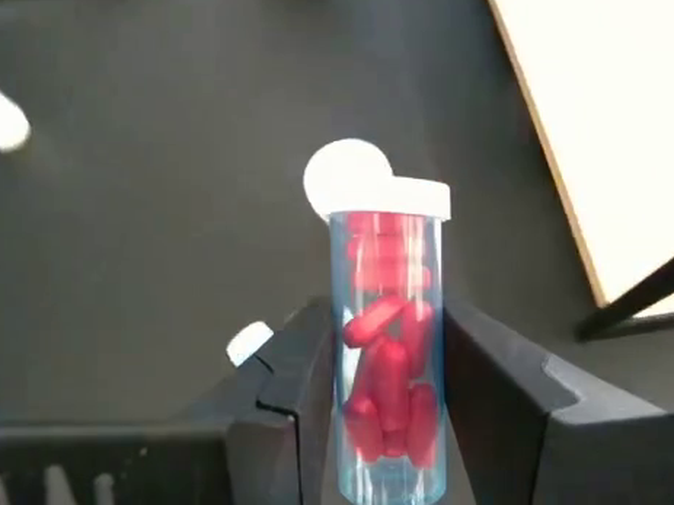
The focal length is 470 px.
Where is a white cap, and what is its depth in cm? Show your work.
Pixel: (398, 194)
Edge pixels: (331, 192), (449, 200)
Apparent size = √((449 - 331)² + (200 - 192)²) = 118 px
Real size ≈ 2.4 cm
Depth = focal length · real size / apparent size = 470 · 2.4 / 118 = 9.6 cm
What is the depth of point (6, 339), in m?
0.312
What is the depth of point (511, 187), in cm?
30.0
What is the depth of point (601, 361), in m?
0.252
